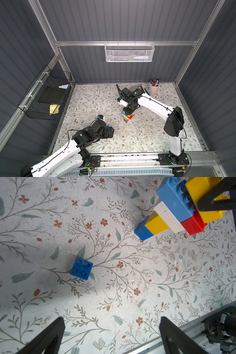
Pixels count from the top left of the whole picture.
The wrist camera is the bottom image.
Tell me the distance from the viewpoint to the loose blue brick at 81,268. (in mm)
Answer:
The loose blue brick at 81,268 has a depth from the camera of 171 mm.
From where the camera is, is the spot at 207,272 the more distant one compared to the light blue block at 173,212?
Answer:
Yes.
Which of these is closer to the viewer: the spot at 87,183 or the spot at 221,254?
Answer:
Depth-wise, of the spot at 87,183 and the spot at 221,254, the nearer is the spot at 87,183.
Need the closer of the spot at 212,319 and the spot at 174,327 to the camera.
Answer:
In the depth comparison of the spot at 212,319 and the spot at 174,327, the closer one is the spot at 174,327.
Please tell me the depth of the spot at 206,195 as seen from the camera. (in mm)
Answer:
The estimated depth of the spot at 206,195 from the camera is 115 mm.
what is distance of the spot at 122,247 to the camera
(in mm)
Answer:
Looking through the camera, the spot at 122,247 is about 234 mm away.
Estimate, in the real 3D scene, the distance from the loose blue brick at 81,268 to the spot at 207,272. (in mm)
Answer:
The distance separating the loose blue brick at 81,268 and the spot at 207,272 is roughly 431 mm.
